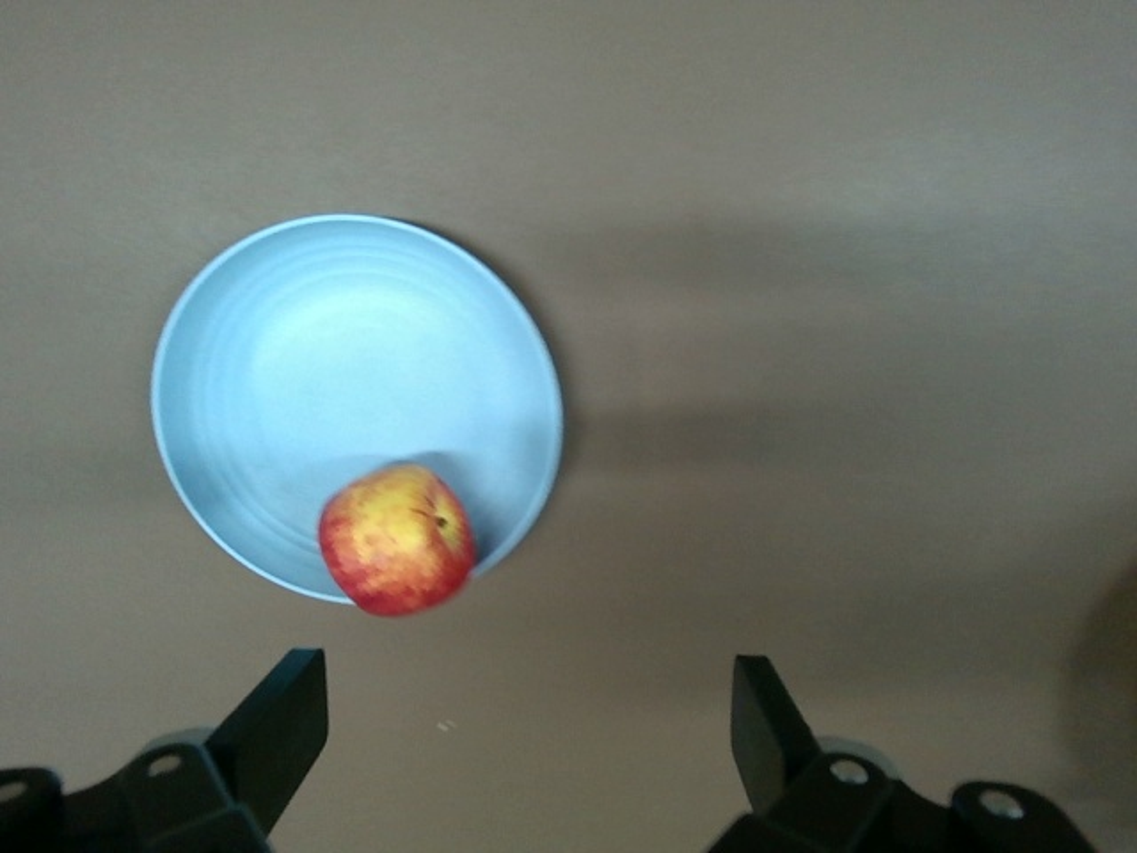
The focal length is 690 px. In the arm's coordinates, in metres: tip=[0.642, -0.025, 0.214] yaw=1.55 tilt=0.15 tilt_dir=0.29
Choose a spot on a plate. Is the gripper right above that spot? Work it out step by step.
Plate: at (340, 374)
Going straight down, the gripper lands at: (535, 465)
Offset right in the picture: about -0.099 m
Offset up in the picture: about 0.050 m
Picture right, in the arm's axes = (cos(yaw), sin(yaw)) = (cos(1.55), sin(1.55)) = (0.021, 1.000)
Picture up, in the arm's axes = (-sin(yaw), cos(yaw)) = (-1.000, 0.021)
Move = offset right * picture right + offset up * picture up = -0.099 * (0.021, 1.000) + 0.050 * (-1.000, 0.021) = (-0.052, -0.098) m
New position = tip + move = (0.642, -0.025) + (-0.052, -0.098) = (0.590, -0.123) m
Distance to move = sqrt((-0.052)^2 + (-0.098)^2) = 0.111 m
Lined up (within 0.02 m)? 0.111 >= 0.02, so no
